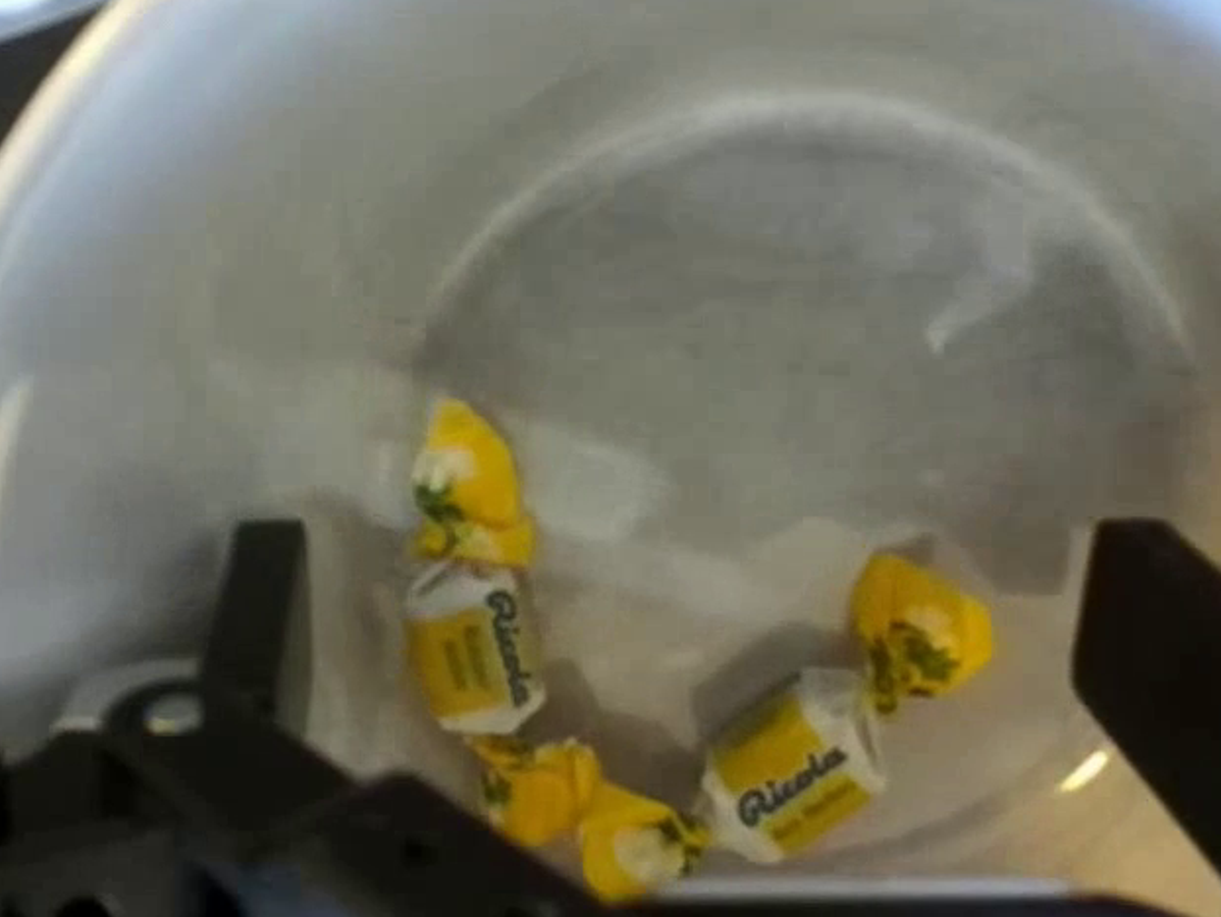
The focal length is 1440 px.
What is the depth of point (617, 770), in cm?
18.9
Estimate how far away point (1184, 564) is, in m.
0.14
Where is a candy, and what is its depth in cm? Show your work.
Position in the image: (796, 774)
Edges: (712, 831), (871, 706)
Span in pixels = √((871 - 712)² + (831 - 706)²) = 202 px
Actual span ≈ 2.5 cm
Depth = focal length · actual span / span in pixels = 1440 · 2.5 / 202 = 17.8 cm
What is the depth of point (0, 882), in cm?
10.8
